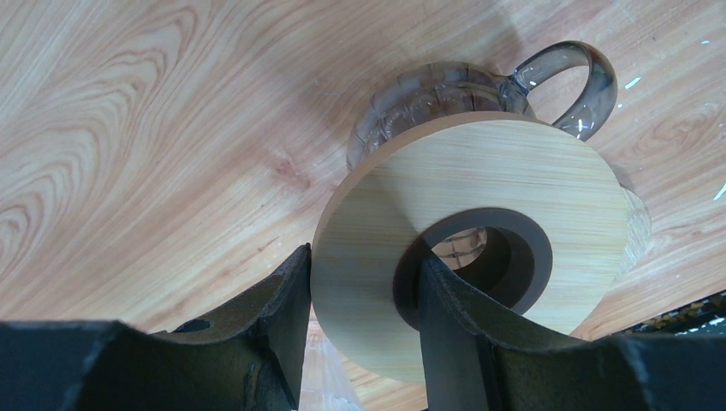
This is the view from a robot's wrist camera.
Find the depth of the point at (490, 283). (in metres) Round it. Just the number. 0.16
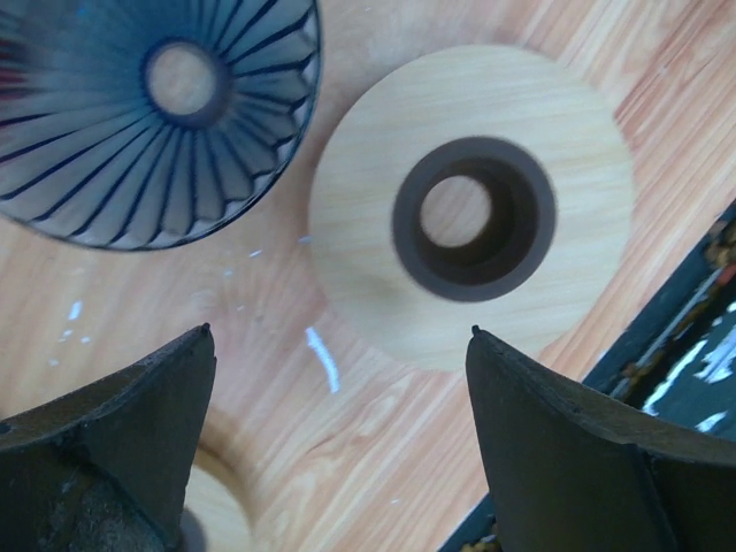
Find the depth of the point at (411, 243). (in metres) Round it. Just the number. 0.18
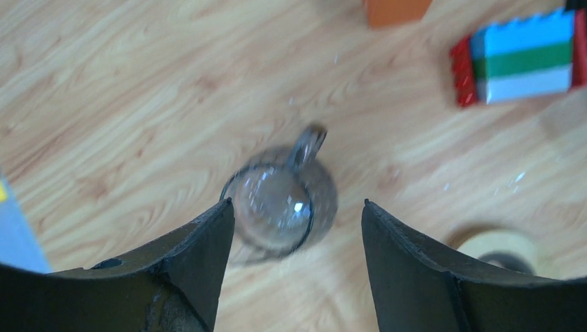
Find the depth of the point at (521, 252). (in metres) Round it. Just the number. 0.27
